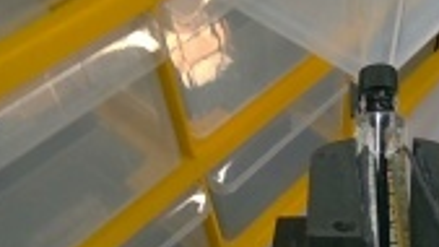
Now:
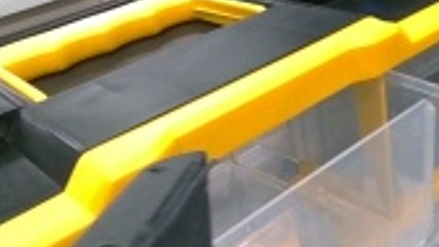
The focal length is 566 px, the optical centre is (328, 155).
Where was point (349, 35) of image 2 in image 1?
out of view
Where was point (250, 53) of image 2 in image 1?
out of view
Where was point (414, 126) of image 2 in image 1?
out of view
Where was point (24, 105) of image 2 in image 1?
out of view
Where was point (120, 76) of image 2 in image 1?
out of view
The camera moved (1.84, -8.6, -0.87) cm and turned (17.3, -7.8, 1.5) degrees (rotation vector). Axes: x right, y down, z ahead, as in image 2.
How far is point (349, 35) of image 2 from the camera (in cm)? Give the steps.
Same point in image 1: out of view, so can't triangulate
Depth ≈ 21.6 cm
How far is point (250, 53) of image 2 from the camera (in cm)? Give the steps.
Same point in image 1: out of view, so can't triangulate
Depth ≈ 21.0 cm
